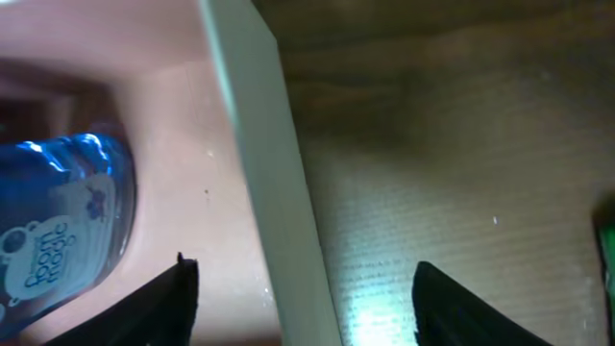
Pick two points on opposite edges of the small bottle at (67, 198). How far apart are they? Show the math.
Actual span ≈ 7.1 cm
Endpoints: (67, 136), (67, 301)
Span in pixels = 301 - 136 = 165 px
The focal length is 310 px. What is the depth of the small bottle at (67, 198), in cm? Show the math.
Distance from the camera = focal length × actual span / span in pixels = 310 × 7.1 / 165 = 13.3 cm
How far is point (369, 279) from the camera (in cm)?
15.7
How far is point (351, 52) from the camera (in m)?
0.146
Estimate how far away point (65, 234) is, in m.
0.120
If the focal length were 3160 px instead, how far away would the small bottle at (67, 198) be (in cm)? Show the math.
Distance from the camera = focal length × actual span / span in pixels = 3160 × 7.1 / 165 = 136.0 cm
